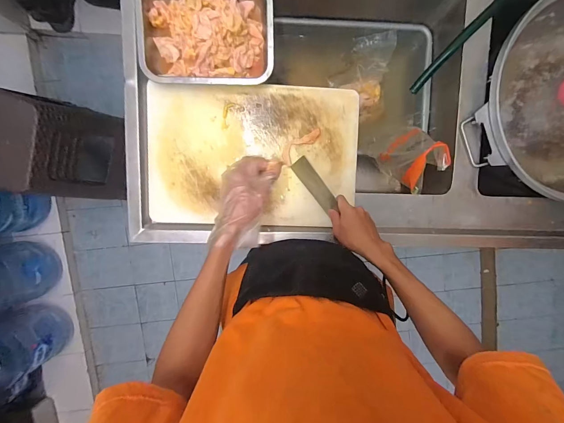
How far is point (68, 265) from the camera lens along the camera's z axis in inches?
57.29

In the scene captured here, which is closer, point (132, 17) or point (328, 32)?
point (132, 17)

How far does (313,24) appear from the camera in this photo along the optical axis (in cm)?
82.6

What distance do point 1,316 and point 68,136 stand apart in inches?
31.12

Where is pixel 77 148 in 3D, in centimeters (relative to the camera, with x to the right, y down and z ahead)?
(-68.4, -20.6, 107.9)

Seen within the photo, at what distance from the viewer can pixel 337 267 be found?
1.610 ft

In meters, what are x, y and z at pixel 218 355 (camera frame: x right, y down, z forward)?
(-0.079, 0.183, 0.373)

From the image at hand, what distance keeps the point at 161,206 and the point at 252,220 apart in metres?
0.276

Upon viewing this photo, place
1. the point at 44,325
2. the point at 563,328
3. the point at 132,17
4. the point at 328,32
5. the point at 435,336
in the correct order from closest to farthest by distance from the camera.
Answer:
1. the point at 435,336
2. the point at 132,17
3. the point at 328,32
4. the point at 44,325
5. the point at 563,328

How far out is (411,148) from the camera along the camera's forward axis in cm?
68.9

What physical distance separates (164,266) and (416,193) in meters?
1.263

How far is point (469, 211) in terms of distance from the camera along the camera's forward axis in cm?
67.8

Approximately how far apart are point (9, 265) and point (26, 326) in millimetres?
264

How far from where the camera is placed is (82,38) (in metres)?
1.430

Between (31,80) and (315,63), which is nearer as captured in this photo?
(315,63)

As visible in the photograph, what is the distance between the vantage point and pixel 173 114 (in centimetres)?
65.1

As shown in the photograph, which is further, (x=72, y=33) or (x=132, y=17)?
(x=72, y=33)

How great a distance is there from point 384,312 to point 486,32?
639mm

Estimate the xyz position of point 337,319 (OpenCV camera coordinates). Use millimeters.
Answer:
(82, 157, 417)

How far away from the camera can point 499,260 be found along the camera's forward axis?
1595 mm

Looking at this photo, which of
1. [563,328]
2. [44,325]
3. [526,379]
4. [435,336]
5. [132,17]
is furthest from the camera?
[563,328]

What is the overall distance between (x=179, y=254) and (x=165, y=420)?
4.111 feet

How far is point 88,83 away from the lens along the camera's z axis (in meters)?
1.518
